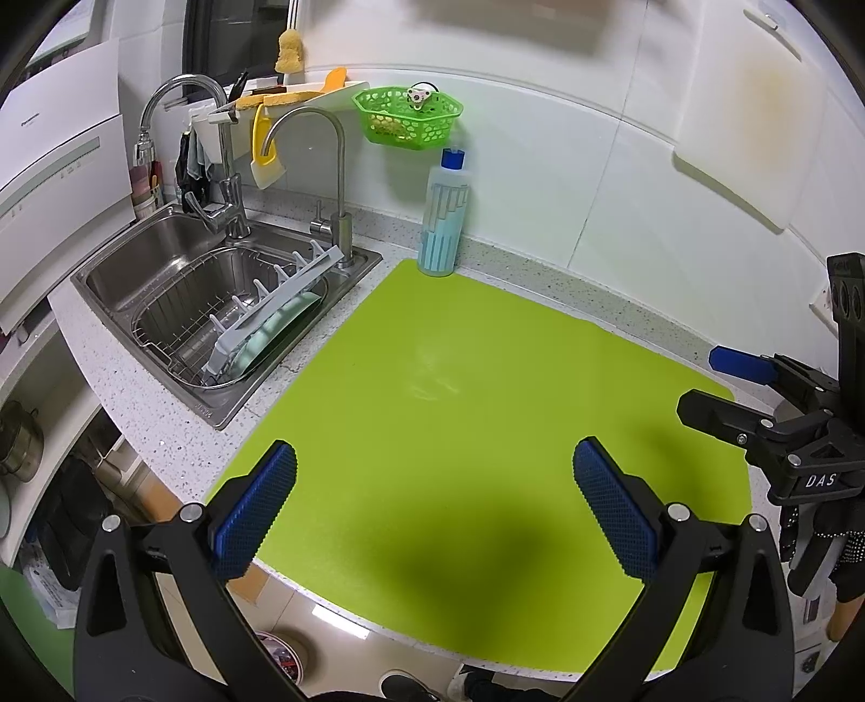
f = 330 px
To make the centring error on the sink at <162, 260> worse, should the camera be rotated right or left?
(A) right
(B) left
(A) right
Splitting the photo down the middle, which half would be safe to throw away if the part of the sink at <162, 260> is needed, right or left?
(A) right
(B) left
(A) right
